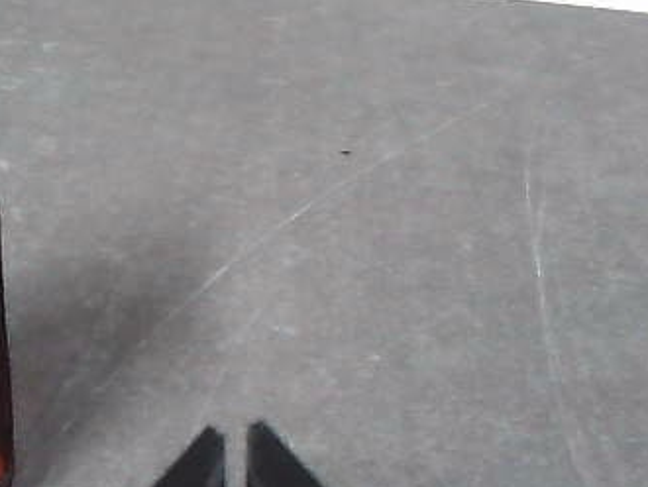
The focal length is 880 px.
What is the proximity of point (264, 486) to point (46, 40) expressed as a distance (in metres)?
0.464

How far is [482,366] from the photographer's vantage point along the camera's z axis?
0.332 metres

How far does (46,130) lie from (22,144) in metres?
0.018

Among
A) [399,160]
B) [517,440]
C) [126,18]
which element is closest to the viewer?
[517,440]

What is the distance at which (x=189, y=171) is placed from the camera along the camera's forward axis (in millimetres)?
414

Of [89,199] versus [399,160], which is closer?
[89,199]

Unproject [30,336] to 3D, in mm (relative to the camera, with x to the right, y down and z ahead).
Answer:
(-102, 33, 301)

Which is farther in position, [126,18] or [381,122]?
[126,18]

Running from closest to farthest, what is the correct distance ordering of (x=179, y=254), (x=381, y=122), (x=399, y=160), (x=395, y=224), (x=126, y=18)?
(x=179, y=254)
(x=395, y=224)
(x=399, y=160)
(x=381, y=122)
(x=126, y=18)

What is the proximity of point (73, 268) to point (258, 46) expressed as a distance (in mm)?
262

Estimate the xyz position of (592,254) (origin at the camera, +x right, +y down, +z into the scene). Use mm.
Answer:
(119, 5, 411)

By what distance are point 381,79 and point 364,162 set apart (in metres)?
0.111

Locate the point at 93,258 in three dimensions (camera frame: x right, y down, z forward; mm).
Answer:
(-92, 6, 345)

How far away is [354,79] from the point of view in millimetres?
536

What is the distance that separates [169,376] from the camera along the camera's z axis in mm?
298

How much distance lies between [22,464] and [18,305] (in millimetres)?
75

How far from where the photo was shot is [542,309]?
369 mm

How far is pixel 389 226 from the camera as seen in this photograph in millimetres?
402

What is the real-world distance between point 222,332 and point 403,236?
4.34 inches

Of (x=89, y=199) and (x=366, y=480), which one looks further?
(x=89, y=199)

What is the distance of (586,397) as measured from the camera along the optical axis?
1.077 feet

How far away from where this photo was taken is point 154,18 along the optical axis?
0.566 metres

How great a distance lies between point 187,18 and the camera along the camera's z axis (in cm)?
57.5
